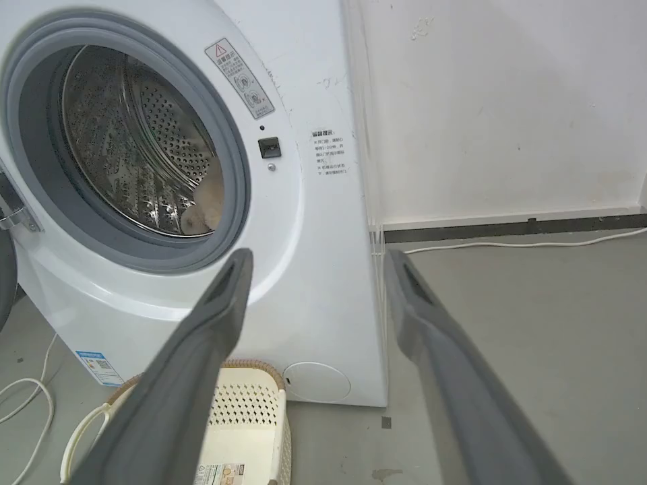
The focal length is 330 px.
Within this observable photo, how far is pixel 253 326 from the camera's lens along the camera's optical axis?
1.607 feet

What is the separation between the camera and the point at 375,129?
2.733 feet

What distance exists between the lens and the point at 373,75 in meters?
0.763

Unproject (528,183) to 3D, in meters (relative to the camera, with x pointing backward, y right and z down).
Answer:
(-0.848, 0.517, -0.150)

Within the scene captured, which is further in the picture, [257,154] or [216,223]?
[216,223]

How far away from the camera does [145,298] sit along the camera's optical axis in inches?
20.75

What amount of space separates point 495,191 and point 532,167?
0.324ft

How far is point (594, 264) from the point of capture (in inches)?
31.07

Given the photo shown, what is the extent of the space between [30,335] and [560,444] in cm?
130.9

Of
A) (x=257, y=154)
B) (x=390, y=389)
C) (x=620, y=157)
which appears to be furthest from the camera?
(x=620, y=157)

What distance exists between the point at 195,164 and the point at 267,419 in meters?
0.553

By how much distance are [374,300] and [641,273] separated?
2.346 ft

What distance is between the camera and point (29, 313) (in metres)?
1.024

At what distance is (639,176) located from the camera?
80.1cm

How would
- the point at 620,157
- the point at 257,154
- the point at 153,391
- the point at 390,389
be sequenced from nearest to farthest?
the point at 153,391 < the point at 257,154 < the point at 390,389 < the point at 620,157

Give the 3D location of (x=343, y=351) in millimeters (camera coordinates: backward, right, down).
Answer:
(-494, 28, 163)

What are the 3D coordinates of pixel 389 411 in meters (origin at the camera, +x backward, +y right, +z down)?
(-0.585, 0.115, 0.298)

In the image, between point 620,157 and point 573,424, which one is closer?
point 573,424

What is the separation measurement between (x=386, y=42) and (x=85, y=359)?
0.924m

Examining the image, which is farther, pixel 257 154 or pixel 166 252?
pixel 166 252

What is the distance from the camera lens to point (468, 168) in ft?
2.794

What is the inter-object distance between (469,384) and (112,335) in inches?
26.20

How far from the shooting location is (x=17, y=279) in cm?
48.5
